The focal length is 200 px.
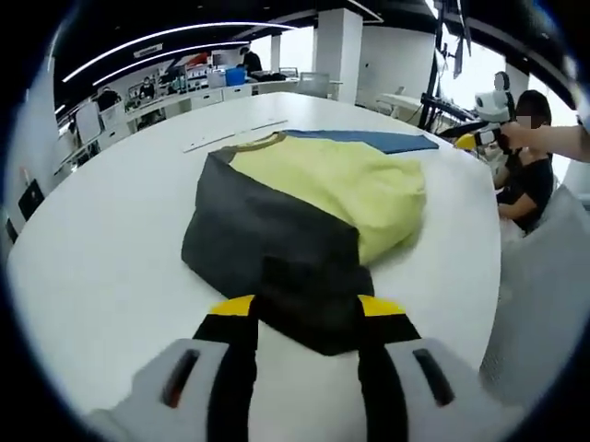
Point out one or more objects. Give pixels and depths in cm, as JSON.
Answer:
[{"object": "dark grey sleeve", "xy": [267, 249], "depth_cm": 15.7}]

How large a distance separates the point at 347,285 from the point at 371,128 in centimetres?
49.5

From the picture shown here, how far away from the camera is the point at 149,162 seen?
1.076 ft

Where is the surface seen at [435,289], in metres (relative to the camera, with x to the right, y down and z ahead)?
(0.127, 0.071, 0.147)

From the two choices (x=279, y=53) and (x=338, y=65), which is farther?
(x=279, y=53)

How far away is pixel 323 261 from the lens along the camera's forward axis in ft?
0.492

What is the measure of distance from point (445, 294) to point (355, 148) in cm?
27.9

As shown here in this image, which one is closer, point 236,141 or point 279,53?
point 236,141

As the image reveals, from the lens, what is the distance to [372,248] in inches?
6.26

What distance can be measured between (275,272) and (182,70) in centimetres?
612.1

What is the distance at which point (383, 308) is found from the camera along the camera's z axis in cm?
9.6

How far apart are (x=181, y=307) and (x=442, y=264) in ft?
0.847

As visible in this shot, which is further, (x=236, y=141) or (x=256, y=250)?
(x=236, y=141)

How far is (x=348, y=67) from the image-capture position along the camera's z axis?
10.721ft

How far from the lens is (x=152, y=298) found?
4.97 inches

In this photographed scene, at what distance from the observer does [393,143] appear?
0.409 meters

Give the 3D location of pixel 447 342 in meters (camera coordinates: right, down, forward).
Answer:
(0.125, 0.110, 0.106)

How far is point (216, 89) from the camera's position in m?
1.761
